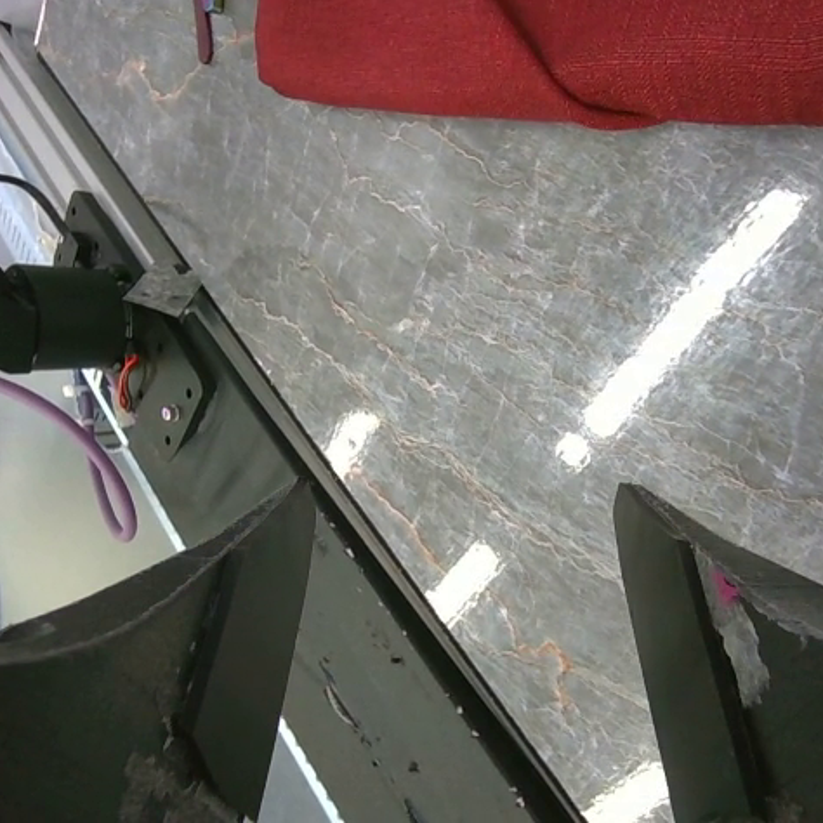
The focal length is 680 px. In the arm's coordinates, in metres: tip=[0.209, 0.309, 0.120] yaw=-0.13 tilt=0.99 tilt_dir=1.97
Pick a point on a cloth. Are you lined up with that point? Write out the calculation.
Cloth: pixel (592, 58)
Where the gripper would land, going straight down: (655, 452)
Gap right in the image ≈ -0.008 m
Gap up in the image ≈ 0.124 m
Image right, in the arm's axes = (cos(yaw), sin(yaw)) = (cos(-0.13), sin(-0.13)) = (0.992, -0.130)
Image up, in the arm's axes = (-sin(yaw), cos(yaw)) = (0.130, 0.992)
Move = gap right · image right + gap up · image up = -0.008 · (0.992, -0.130) + 0.124 · (0.130, 0.992) = (0.008, 0.124) m
Goal = tip + move = (0.209, 0.309) + (0.008, 0.124) = (0.217, 0.433) m
Distance to move = √(0.008² + 0.124²) = 0.124 m
Lined up (within 0.02 m)? 0.124 ≥ 0.02, so no
